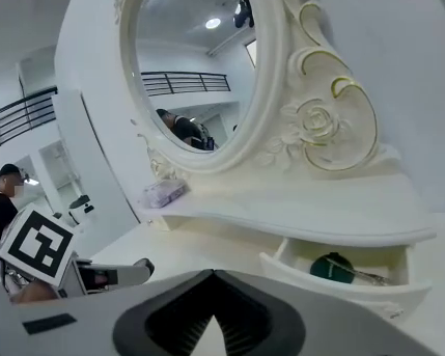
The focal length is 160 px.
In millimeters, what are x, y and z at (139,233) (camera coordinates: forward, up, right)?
(559, -218, -335)

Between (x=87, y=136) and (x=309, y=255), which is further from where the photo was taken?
(x=87, y=136)

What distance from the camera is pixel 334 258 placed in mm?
159

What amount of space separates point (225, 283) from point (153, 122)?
1.748ft

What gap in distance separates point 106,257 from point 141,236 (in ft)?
0.524

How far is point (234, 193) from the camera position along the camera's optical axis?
0.348 m

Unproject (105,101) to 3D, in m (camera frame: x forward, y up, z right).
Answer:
(0.709, 0.435, -0.641)

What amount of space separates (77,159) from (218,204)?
129.5 centimetres

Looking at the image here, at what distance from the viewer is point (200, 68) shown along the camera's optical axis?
4.528 meters

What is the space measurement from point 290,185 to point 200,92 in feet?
17.940

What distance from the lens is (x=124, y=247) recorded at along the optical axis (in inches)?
18.97

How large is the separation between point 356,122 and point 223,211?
250 millimetres

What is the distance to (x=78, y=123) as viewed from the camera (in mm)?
959

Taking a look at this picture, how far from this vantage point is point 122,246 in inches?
19.30

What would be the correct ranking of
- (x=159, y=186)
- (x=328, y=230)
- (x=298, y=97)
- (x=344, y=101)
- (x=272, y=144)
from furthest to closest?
1. (x=159, y=186)
2. (x=272, y=144)
3. (x=298, y=97)
4. (x=344, y=101)
5. (x=328, y=230)

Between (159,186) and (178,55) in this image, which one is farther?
(178,55)

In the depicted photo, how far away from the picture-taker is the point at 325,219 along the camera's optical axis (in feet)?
0.520

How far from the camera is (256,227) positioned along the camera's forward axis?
206mm

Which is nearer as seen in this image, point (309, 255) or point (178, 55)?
point (309, 255)

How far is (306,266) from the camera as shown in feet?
0.597

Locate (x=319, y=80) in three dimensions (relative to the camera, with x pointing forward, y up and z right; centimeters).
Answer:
(18.6, 13.9, 13.7)

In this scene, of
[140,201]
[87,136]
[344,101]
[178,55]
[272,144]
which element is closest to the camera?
[344,101]

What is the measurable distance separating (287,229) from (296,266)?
0.071 m
